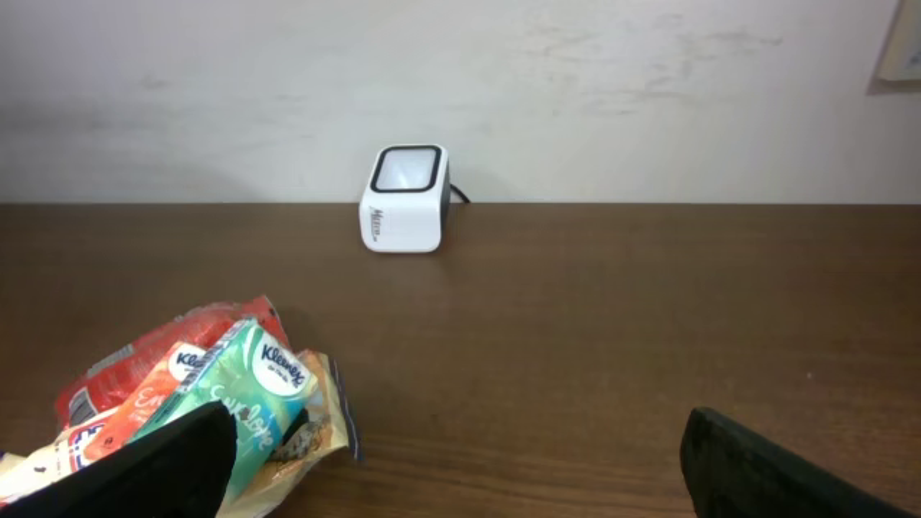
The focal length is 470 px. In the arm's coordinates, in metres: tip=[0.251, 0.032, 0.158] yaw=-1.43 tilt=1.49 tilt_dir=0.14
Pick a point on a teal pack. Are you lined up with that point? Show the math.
Teal pack: at (251, 376)
Going straight down, the gripper lands: below the image
Offset right in the image ≈ -0.111 m
Offset up in the image ≈ 0.110 m
Image right, in the arm's axes = (cos(yaw), sin(yaw)) = (cos(-1.43), sin(-1.43)) = (0.140, -0.990)
Image up, in the arm's axes = (-sin(yaw), cos(yaw)) = (0.990, 0.140)
Move = offset right × image right + offset up × image up = -0.111 × (0.140, -0.990) + 0.110 × (0.990, 0.140) = (0.093, 0.125) m
Target = tip + move = (0.251, 0.032) + (0.093, 0.125) = (0.344, 0.157) m
Distance to move = √(0.093² + 0.125²) = 0.156 m
Lined up (within 0.02 m)? 0.156 ≥ 0.02, so no
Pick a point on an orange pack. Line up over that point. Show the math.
Orange pack: at (174, 366)
Going straight down, the gripper lands: below the image
Offset right in the image ≈ -0.167 m
Offset up in the image ≈ 0.133 m
Image right, in the arm's axes = (cos(yaw), sin(yaw)) = (cos(-1.43), sin(-1.43)) = (0.140, -0.990)
Image up, in the arm's axes = (-sin(yaw), cos(yaw)) = (0.990, 0.140)
Move = offset right × image right + offset up × image up = -0.167 × (0.140, -0.990) + 0.133 × (0.990, 0.140) = (0.108, 0.184) m
Target = tip + move = (0.251, 0.032) + (0.108, 0.184) = (0.359, 0.216) m
Distance to move = √(0.108² + 0.184²) = 0.213 m
Already lined up (within 0.02 m)? 0.213 ≥ 0.02, so no
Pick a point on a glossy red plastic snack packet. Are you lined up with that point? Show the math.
Glossy red plastic snack packet: at (107, 383)
Going straight down, the gripper lands: below the image
Offset right in the image ≈ -0.242 m
Offset up in the image ≈ 0.160 m
Image right, in the arm's axes = (cos(yaw), sin(yaw)) = (cos(-1.43), sin(-1.43)) = (0.140, -0.990)
Image up, in the arm's axes = (-sin(yaw), cos(yaw)) = (0.990, 0.140)
Move = offset right × image right + offset up × image up = -0.242 × (0.140, -0.990) + 0.160 × (0.990, 0.140) = (0.125, 0.262) m
Target = tip + move = (0.251, 0.032) + (0.125, 0.262) = (0.376, 0.294) m
Distance to move = √(0.125² + 0.262²) = 0.290 m
Lined up (within 0.02 m)? 0.290 ≥ 0.02, so no
